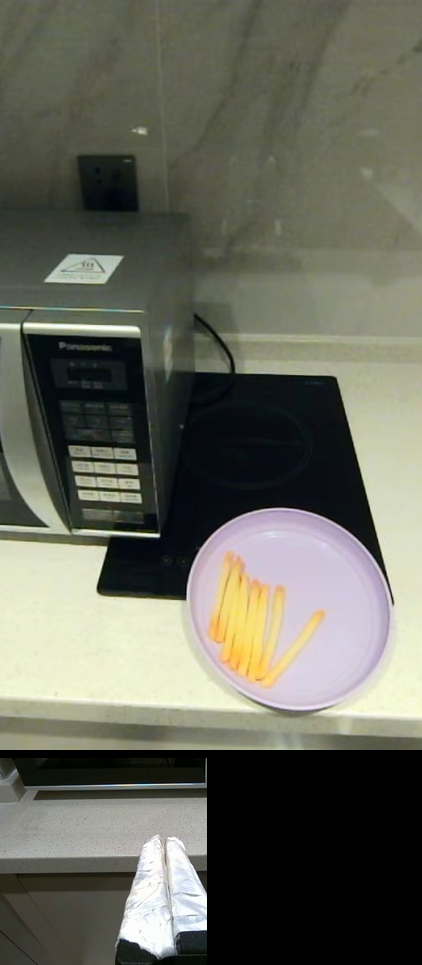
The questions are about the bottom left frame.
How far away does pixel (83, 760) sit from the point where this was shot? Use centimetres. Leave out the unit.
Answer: 42
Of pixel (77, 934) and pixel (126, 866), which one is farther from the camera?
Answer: pixel (77, 934)
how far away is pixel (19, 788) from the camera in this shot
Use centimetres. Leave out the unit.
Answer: 53
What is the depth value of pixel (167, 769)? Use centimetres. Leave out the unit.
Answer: 40
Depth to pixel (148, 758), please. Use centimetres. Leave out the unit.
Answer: 40
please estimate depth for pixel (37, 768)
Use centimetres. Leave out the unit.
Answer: 46
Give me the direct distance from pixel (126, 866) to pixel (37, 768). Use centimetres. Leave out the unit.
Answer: 26
